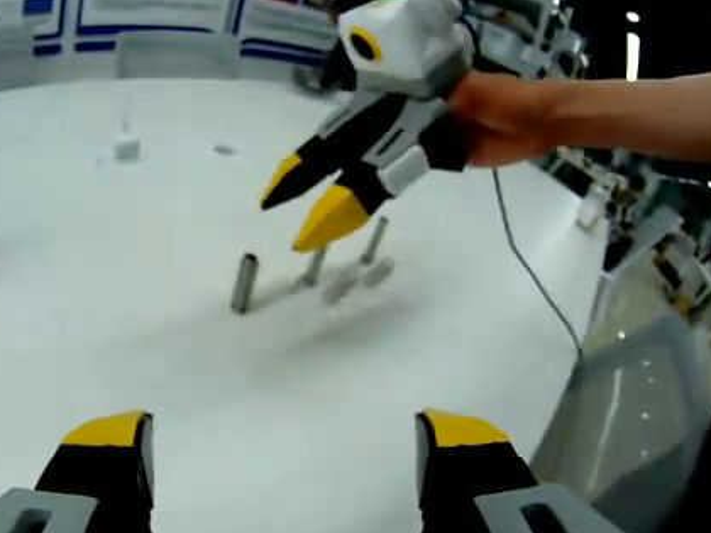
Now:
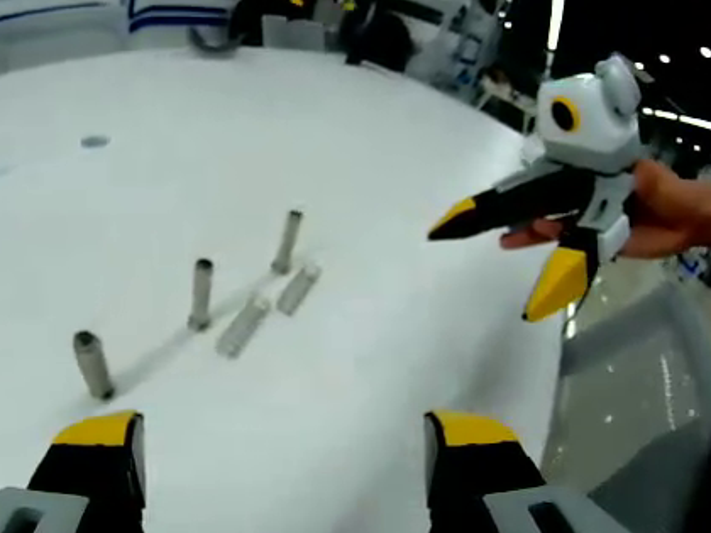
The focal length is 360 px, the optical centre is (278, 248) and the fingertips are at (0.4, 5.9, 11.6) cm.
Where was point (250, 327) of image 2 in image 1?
[342, 292]
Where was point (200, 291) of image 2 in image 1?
[315, 259]
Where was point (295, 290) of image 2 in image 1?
[375, 275]
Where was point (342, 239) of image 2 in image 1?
[421, 245]
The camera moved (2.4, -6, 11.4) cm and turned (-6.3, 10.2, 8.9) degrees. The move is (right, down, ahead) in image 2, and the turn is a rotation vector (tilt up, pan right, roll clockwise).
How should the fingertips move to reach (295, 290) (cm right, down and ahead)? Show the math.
Same point in image 1: (375, 275)
Lens distortion: small
Without the rotation = (375, 275) rotated by (6.3, -10.2, -8.9) degrees = (309, 225)
Shift in y = 225 − 290 = -65 px
Pixels from centre = 225 − 248 = -23 px
Depth = (focal length × move down − pixels from centre × move ahead) ÷ shift = (360 × (-6) − (-23) × 11.4) ÷ (-65) = (-2160 − (-262.2)) ÷ (-65) = -1897.8 ÷ (-65) = 29.2 cm
Right of the camera = (x − centre x) × depth ÷ focal length = (295 − 278) × 29.2 ÷ 360 = 1.4 cm
Down from the camera = (y − centre y) × depth ÷ focal length = (290 − 248) × 29.2 ÷ 360 = 3.4 cm
From the fingertips = (right, down, depth) − fingertips = (1.4, 3.4, 29.2) − (0.4, 5.9, 11.6) = (1.0, -2.5, 17.6) cm
Is that point where the fingertips would close? no
